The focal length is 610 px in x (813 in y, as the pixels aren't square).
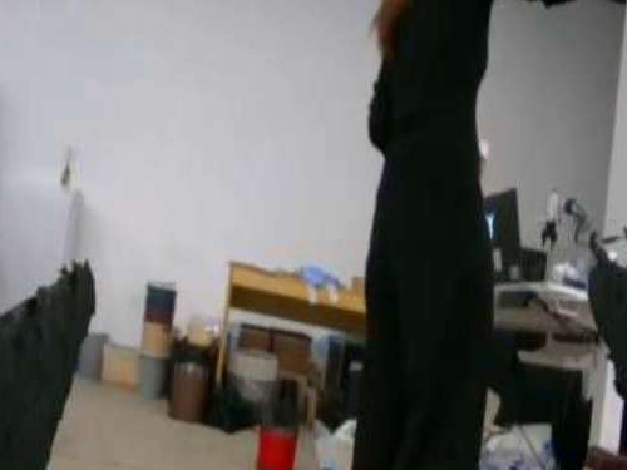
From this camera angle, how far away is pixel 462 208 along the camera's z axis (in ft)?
4.474

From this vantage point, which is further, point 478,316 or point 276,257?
point 276,257

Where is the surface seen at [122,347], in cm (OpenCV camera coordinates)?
(-146.6, 64.6, 457.9)

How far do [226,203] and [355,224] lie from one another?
1094mm

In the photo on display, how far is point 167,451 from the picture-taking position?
2.874 metres

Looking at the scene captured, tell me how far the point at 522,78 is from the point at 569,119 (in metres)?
0.534

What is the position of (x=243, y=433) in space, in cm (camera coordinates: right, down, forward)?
(-43.5, 91.7, 370.6)

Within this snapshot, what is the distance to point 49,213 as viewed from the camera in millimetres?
4456

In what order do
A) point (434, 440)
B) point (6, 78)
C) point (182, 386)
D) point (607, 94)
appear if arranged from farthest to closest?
1. point (607, 94)
2. point (6, 78)
3. point (182, 386)
4. point (434, 440)

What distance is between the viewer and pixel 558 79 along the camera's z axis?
18.666ft

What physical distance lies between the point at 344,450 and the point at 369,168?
3107 mm

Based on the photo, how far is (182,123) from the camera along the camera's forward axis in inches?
196.91

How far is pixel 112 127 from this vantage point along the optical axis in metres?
4.886

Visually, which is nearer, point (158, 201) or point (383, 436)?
point (383, 436)

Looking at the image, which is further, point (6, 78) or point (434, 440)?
point (6, 78)

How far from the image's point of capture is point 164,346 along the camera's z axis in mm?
4200

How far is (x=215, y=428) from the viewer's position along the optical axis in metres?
3.668

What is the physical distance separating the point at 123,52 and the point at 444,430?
4.312m

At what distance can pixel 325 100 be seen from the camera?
5.254 m

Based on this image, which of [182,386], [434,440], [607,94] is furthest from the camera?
[607,94]

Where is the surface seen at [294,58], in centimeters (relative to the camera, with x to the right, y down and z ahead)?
(-17.3, -111.7, 523.0)

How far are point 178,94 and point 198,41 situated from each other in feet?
1.224

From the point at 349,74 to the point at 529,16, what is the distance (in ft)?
5.557
